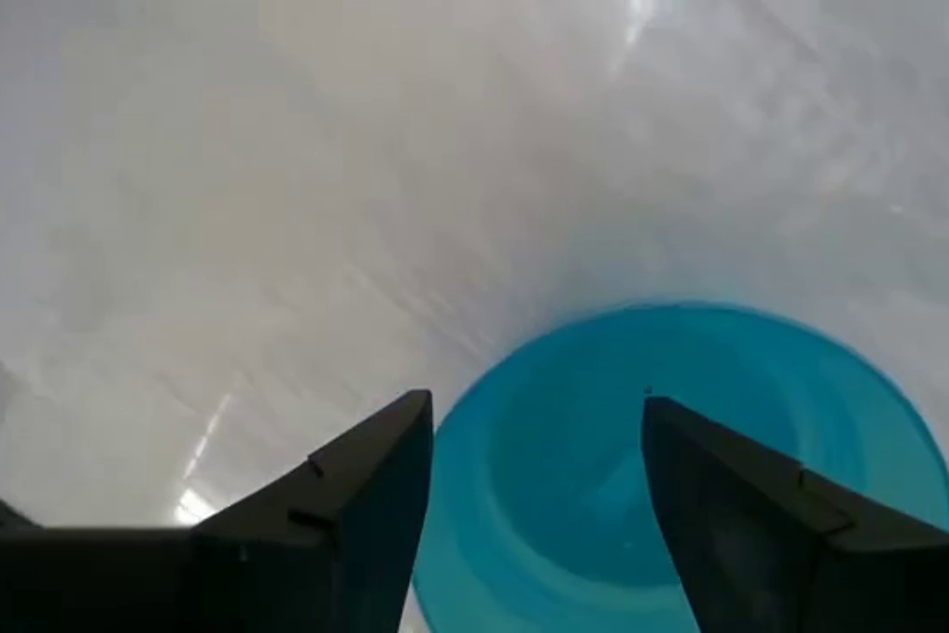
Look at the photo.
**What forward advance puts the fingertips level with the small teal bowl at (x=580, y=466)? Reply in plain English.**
Depth-wise, along the approach, the small teal bowl at (x=580, y=466) lies in front of the fingers by 3.2 cm.

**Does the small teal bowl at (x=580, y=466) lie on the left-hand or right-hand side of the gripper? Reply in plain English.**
With the gripper as reference, the small teal bowl at (x=580, y=466) sits to the right.

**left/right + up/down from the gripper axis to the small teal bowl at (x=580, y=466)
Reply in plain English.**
The alignment correction needed for the small teal bowl at (x=580, y=466) in the gripper's own frame is 1.5 cm to the right and 3.4 cm down.

